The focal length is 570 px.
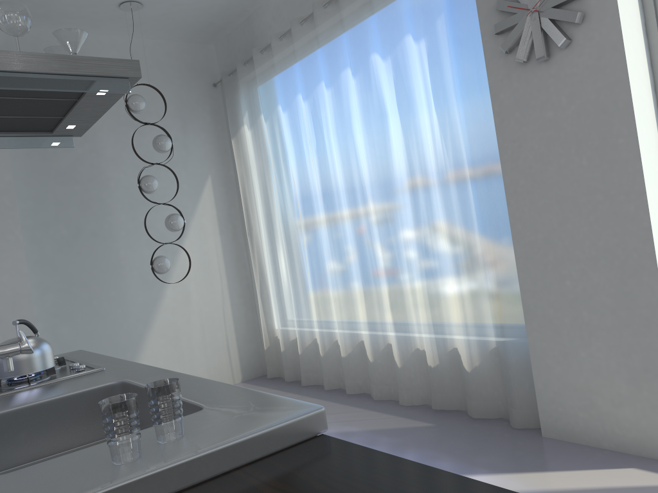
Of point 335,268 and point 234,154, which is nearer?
point 335,268

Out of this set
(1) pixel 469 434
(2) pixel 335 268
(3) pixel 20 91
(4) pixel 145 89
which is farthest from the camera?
(4) pixel 145 89

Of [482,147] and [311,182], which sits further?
[311,182]

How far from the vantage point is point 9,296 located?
153 inches

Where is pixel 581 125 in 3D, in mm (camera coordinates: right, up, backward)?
(1248, 599, -2819)

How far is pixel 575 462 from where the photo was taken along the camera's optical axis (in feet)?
9.29

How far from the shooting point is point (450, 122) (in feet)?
11.7

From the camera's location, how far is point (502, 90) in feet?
10.3

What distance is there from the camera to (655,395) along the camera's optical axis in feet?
8.85

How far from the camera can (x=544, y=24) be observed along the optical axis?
2.85 meters

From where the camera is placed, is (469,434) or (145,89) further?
(145,89)

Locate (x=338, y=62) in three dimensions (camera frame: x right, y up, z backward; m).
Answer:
(0.08, 1.40, -4.35)

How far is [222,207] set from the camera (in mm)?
5865

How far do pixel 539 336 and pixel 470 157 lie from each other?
44.4 inches

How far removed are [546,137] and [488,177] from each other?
45 cm

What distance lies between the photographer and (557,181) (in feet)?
9.70

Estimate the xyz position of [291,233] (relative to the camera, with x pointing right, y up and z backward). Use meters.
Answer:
(-0.34, 0.11, -5.13)

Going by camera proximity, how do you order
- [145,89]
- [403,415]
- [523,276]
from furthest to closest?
[145,89] → [403,415] → [523,276]

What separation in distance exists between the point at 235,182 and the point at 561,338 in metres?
3.79

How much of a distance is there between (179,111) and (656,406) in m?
4.75

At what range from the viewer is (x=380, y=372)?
4.37m

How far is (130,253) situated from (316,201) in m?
1.84

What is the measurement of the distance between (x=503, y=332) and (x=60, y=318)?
3.64 m
